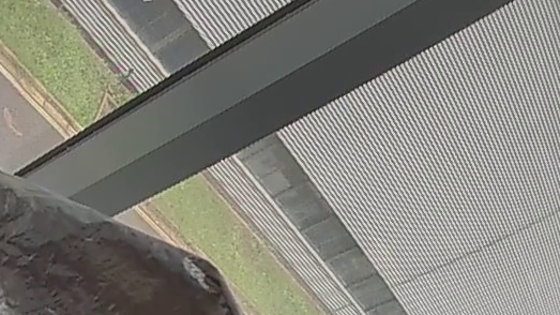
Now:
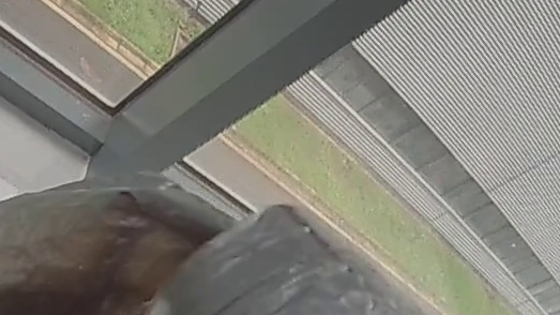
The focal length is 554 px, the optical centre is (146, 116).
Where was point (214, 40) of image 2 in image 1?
[142, 109]
